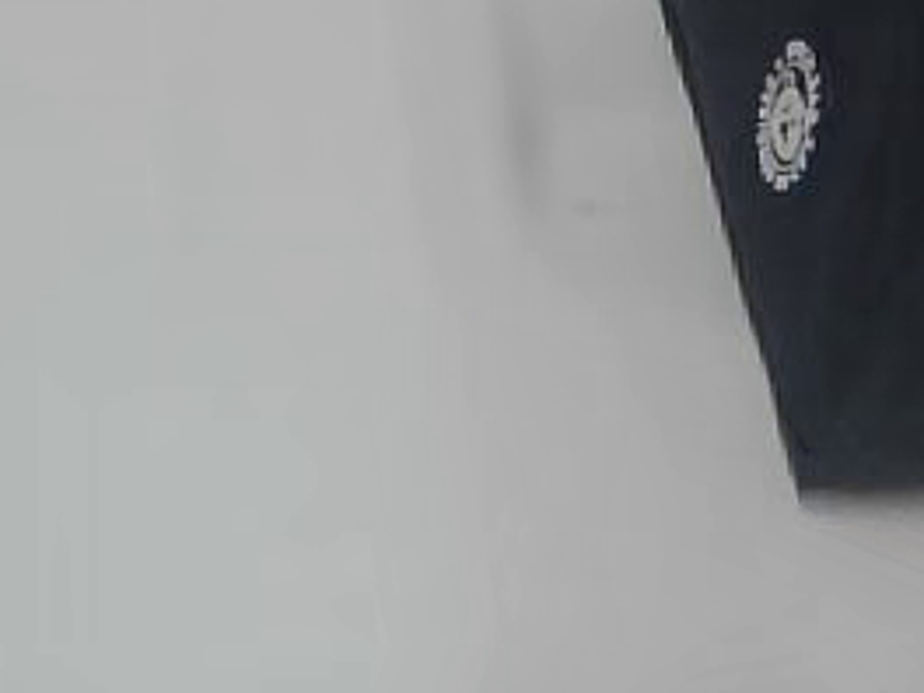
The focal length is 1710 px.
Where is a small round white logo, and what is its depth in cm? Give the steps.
Pixel: (789, 117)
Edge pixels: (789, 43), (789, 190)
Apparent size = 190 - 43 = 147 px
Real size ≈ 2.9 cm
Depth = focal length · real size / apparent size = 1710 · 2.9 / 147 = 33.7 cm
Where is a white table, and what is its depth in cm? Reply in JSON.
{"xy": [26, 379], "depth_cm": 40.1}
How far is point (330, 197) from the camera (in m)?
0.433
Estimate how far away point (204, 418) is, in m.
0.390
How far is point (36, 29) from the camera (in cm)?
48.5
